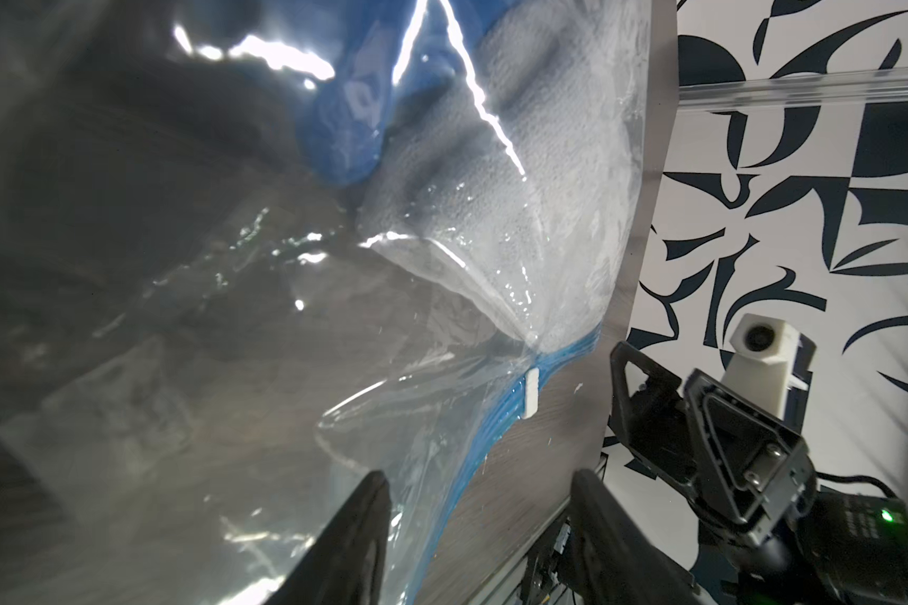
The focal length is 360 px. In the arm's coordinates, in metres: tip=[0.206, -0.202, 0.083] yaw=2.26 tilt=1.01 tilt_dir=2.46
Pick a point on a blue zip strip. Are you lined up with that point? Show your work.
Blue zip strip: pixel (498, 421)
Spot straight below the gripper: (315, 407)
Gap right in the image ≈ 0.132 m
Gap up in the image ≈ -0.084 m
Image right, in the arm's axes = (cos(yaw), sin(yaw)) = (cos(2.26), sin(2.26)) = (-0.636, 0.772)
Image up, in the arm's axes = (-sin(yaw), cos(yaw)) = (-0.772, -0.636)
Move = gap right * image right + gap up * image up = 0.132 * (-0.636, 0.772) + (-0.084) * (-0.772, -0.636) = (-0.019, 0.155) m
Target = tip + move = (0.206, -0.202) + (-0.019, 0.155) = (0.187, -0.047) m
Distance to move = sqrt((-0.019)^2 + 0.155^2) = 0.156 m
Lined up (within 0.02 m)? 0.156 >= 0.02, so no
